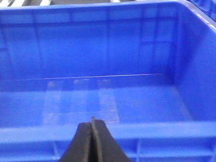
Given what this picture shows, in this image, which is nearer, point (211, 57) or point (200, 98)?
point (211, 57)

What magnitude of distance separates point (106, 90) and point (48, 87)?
12.0 cm

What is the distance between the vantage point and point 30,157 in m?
0.203

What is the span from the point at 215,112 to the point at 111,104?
178 millimetres

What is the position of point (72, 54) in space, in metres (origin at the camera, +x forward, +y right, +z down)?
(0.496, -0.071, -0.054)

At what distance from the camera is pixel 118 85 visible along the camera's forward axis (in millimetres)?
509

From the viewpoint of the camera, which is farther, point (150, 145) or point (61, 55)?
point (61, 55)

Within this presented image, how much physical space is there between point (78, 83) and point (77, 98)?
0.155ft

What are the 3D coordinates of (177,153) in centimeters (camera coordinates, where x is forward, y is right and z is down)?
(21.2, 5.6, 5.9)

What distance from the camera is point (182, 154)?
0.212m

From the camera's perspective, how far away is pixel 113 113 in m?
0.448

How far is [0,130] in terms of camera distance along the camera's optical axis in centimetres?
19.3

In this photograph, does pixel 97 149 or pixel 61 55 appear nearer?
pixel 97 149

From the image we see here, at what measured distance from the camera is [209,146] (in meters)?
0.214

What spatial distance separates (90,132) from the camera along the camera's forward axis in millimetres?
100

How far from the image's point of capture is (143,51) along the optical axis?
50.5 cm

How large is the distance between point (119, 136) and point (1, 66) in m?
0.392
